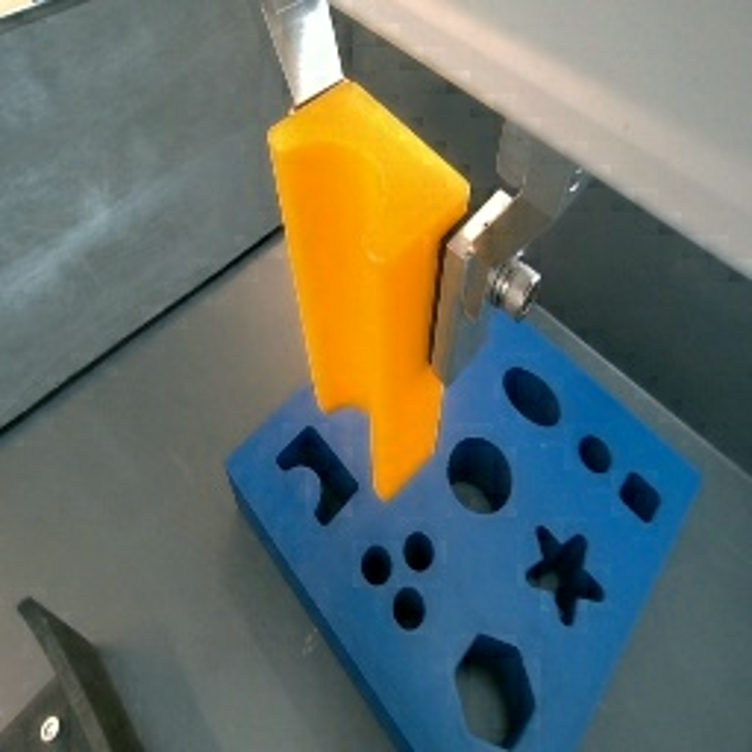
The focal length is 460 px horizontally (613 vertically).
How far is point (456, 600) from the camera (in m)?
0.264
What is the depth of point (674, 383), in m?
0.381
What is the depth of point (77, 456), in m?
0.357
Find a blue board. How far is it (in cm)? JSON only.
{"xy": [494, 600], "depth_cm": 26.5}
